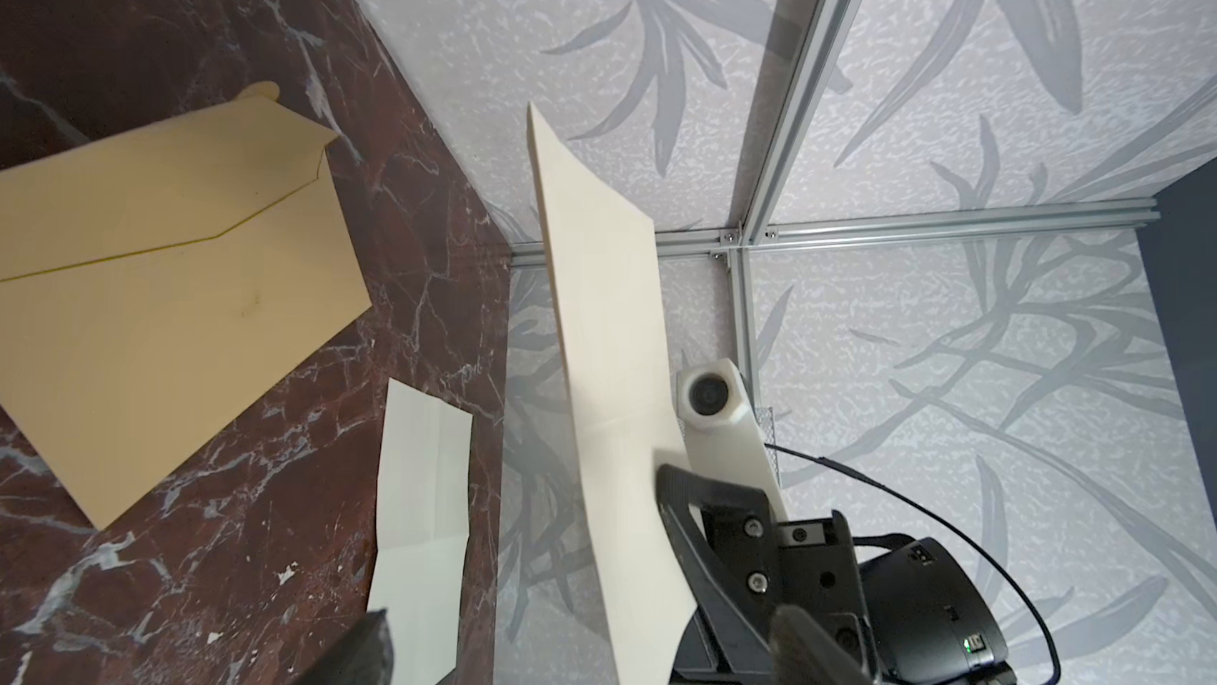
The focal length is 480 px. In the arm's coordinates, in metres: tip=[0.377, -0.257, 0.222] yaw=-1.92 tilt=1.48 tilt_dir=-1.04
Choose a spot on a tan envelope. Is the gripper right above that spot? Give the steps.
Tan envelope: at (120, 306)
Going straight down, the gripper lands: left of the picture
Offset right in the picture ≈ 0.041 m
Offset up in the picture ≈ 0.111 m
Picture right, in the arm's axes = (cos(yaw), sin(yaw)) = (cos(-1.92), sin(-1.92)) = (-0.342, -0.940)
Picture up, in the arm's axes = (-sin(yaw), cos(yaw)) = (0.940, -0.342)
Move = offset right × picture right + offset up × picture up = 0.041 × (-0.342, -0.940) + 0.111 × (0.940, -0.342) = (0.090, -0.077) m
Target = tip + move = (0.377, -0.257) + (0.090, -0.077) = (0.467, -0.334) m
Length of the move = √(0.090² + (-0.077)²) = 0.118 m
Lined up (within 0.02 m)? 0.118 ≥ 0.02, so no
